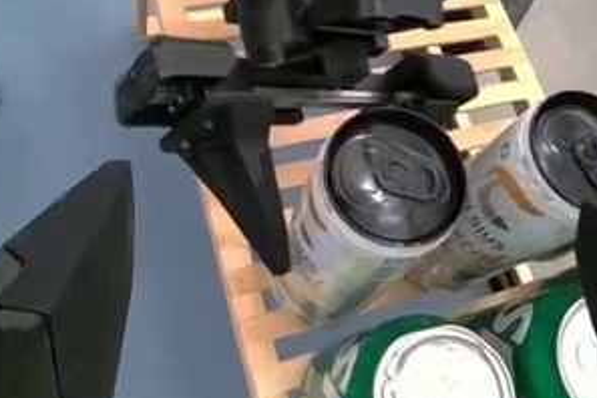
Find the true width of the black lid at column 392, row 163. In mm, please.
54 mm
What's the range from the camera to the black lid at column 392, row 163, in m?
0.254 m
